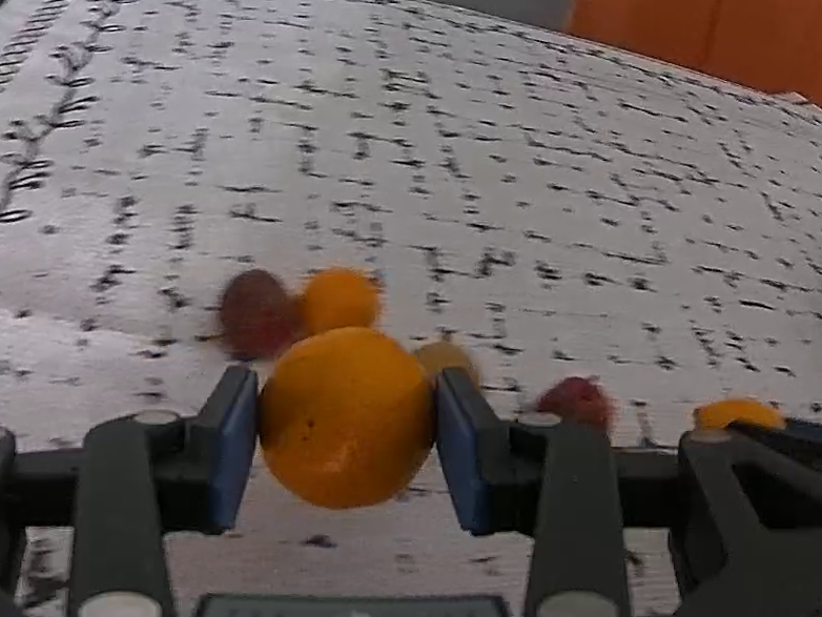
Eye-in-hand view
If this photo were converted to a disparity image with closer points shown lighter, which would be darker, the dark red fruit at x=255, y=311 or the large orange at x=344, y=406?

The dark red fruit.

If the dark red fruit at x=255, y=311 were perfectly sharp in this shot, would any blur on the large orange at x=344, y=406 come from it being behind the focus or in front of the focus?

In front of the focus.

